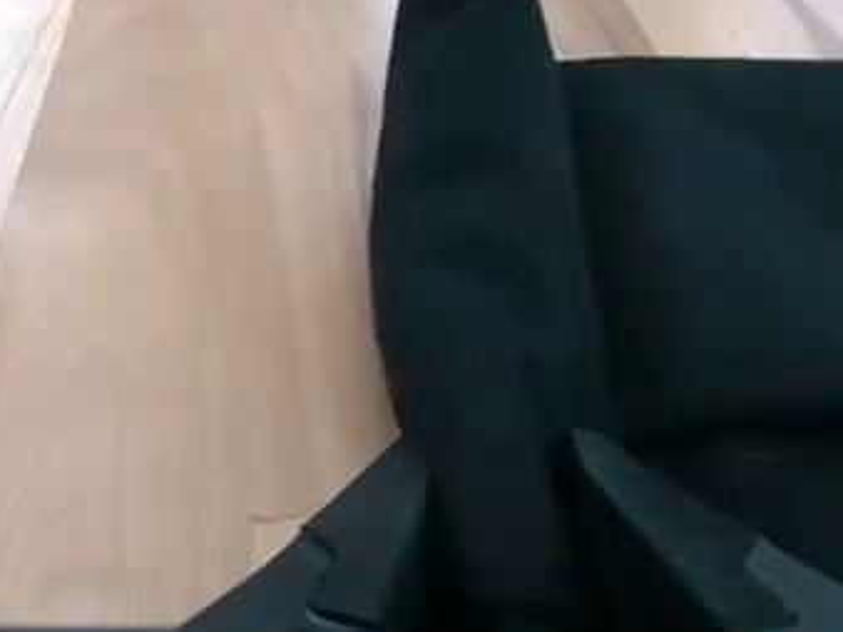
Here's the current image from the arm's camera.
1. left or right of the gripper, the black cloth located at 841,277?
right
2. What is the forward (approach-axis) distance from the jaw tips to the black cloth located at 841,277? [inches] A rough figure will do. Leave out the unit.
1
